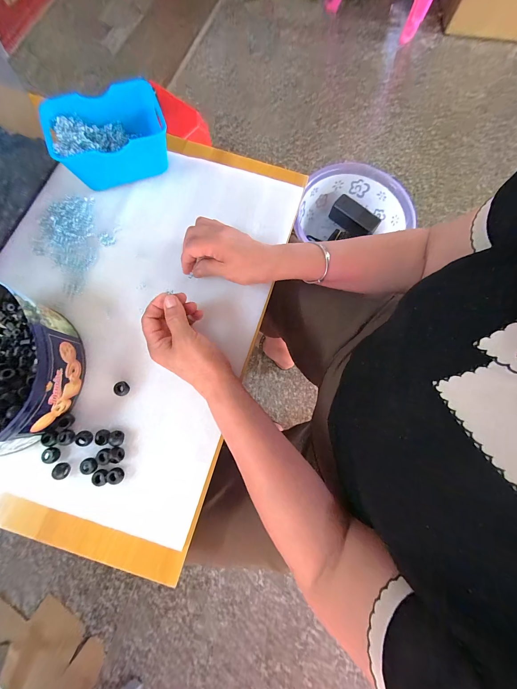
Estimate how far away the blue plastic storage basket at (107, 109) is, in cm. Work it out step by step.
Edge pixels: (48, 150), (166, 124)
Physical size ≈ 17.2 cm
Size in the image = √((166 - 48)² + (150 - 124)²) = 121 px
Focal length ≈ 260 px
Depth = focal length × physical size / size in the image = 260 × 17.2 / 121 = 37.0 cm
